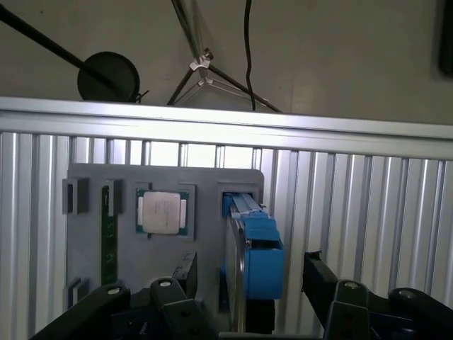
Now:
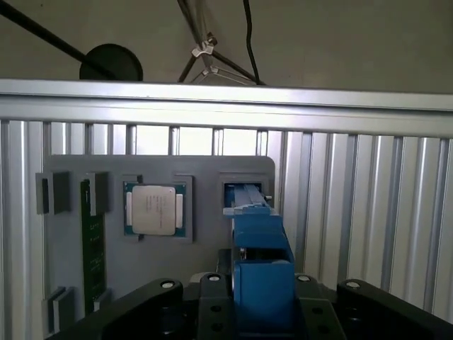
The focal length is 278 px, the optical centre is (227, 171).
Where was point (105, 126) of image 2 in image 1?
[124, 141]
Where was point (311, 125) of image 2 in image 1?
[298, 144]
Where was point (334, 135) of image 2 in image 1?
[316, 153]
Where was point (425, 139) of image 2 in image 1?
[389, 158]
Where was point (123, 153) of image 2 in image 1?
[139, 163]
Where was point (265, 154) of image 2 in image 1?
[259, 168]
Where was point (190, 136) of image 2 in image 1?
[196, 151]
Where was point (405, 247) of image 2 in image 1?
[373, 247]
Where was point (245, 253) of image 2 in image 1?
[251, 244]
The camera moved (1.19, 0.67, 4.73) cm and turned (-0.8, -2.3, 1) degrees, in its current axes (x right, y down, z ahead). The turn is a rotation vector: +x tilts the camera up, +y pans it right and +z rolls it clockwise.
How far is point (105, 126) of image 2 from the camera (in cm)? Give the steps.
In image 1: (124, 141)
Lens distortion: small
With the camera's turn undone = (124, 141) rotated by (0.8, 2.3, -1) degrees = (136, 139)
Parallax in x = 136 - 105 = 31 px
Pixels from centre = 136 - 227 = -91 px
Depth = (focal length × move right - pixels from centre × move ahead) / parallax = (278 × 1.19 - (-91) × 4.73) / 31 = (330.82 - (-430.43)) / 31 = 761.25 / 31 = 24.6 cm
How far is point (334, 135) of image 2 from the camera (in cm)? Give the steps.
In image 1: (316, 153)
Lens distortion: small
With the camera's turn undone = (316, 153) rotated by (0.8, 2.3, -1) degrees = (328, 147)
Parallax in y = 147 - 135 = 12 px
Pixels from centre = 147 - 171 = -24 px
Depth = (focal length × move down - pixels from centre × move ahead) / parallax = (278 × 0.67 - (-24) × 4.73) / 12 = (186.26 - (-113.52)) / 12 = 299.78 / 12 = 25.0 cm
